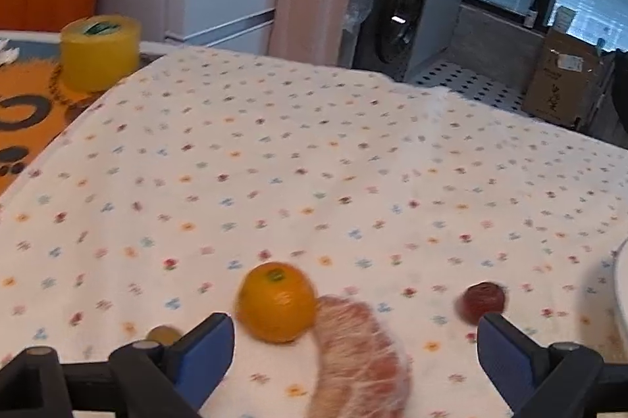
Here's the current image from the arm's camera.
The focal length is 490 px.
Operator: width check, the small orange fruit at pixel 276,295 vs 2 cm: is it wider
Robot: Yes.
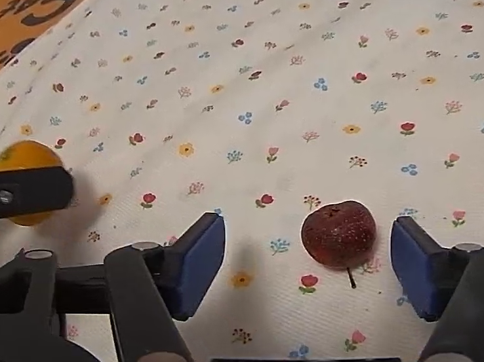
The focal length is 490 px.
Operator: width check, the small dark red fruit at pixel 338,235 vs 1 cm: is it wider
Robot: Yes.
